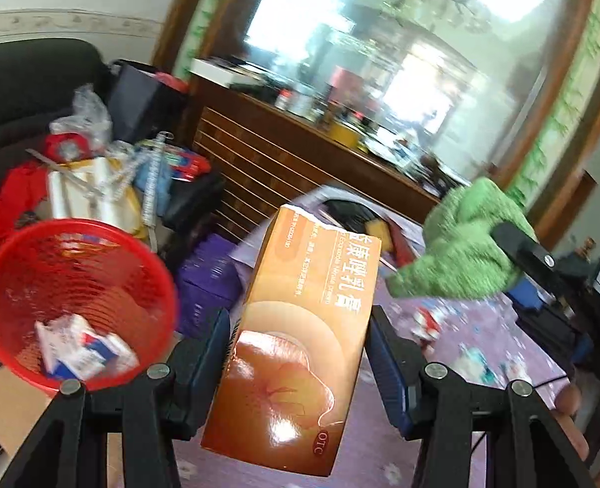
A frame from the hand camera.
**What distance is the spot at pixel [104, 259] from the camera at?
Options: 0.728 m | 0.472 m | 0.305 m | 0.198 m**
0.305 m

**hey which is further back, the spot at pixel [359, 323] or the spot at pixel [169, 299]
Options: the spot at pixel [359, 323] | the spot at pixel [169, 299]**
the spot at pixel [169, 299]

**From this vantage point, how far off is the spot at pixel [456, 36]?
Options: 3.093 m | 1.991 m | 1.282 m | 0.825 m**
0.825 m

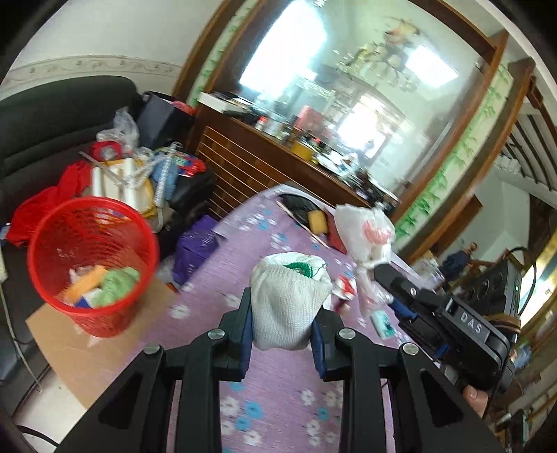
**What distance is the spot at pixel [257, 87] from the camera at?
Options: 2.144 m | 1.005 m**
1.005 m

**hey which is further back, the spot at pixel [444, 204] or the spot at pixel [148, 254]
Options: the spot at pixel [444, 204] | the spot at pixel [148, 254]**
the spot at pixel [444, 204]

**From this vantage point, how far off is the spot at pixel [184, 268]?
Options: 1.002 m | 1.953 m**
1.002 m

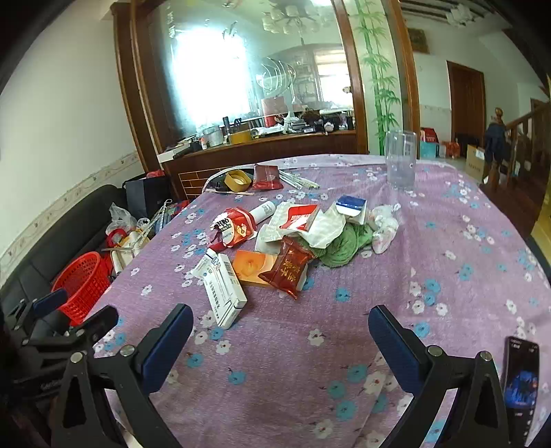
**What distance is the spot at pixel [285, 126] from the camera at?
Options: 0.868 m | 1.648 m | 0.241 m | 0.457 m**
0.868 m

**hey which is further back, the spot at pixel [281, 94] or the spot at pixel [144, 136]
Options: the spot at pixel [144, 136] | the spot at pixel [281, 94]**
the spot at pixel [144, 136]

**From this vantage point, how far off is the spot at pixel [377, 277]?
Options: 0.138 m | 0.517 m | 0.267 m | 0.071 m**
0.267 m

